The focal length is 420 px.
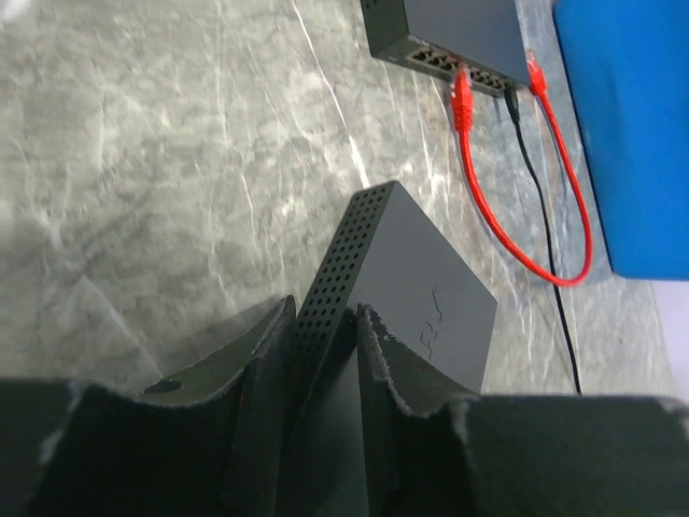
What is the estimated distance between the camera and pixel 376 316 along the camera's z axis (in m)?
0.130

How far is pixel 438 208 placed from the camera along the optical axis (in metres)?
0.247

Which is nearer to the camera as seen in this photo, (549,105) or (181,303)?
(181,303)

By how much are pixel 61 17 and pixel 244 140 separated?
63mm

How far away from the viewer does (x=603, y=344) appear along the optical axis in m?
0.441

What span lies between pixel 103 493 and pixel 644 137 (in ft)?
1.778

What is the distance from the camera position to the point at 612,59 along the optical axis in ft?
1.437

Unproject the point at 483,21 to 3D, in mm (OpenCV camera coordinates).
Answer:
(90, -154, 267)

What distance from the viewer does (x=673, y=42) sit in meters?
0.396

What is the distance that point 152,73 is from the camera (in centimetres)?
13.6

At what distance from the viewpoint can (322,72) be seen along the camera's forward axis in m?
0.192

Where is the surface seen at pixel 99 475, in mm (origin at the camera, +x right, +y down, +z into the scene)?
(-21, 19, 37)

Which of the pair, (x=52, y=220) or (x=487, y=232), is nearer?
(x=52, y=220)

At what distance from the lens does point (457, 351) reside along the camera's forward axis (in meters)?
0.202

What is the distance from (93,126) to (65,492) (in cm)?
11.7

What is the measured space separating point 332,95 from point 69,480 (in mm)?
188

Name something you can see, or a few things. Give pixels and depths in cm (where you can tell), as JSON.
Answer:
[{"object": "grey-veined table", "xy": [162, 162], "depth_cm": 13.4}, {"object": "red cable", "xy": [462, 102]}]

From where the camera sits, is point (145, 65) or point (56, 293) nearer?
point (56, 293)
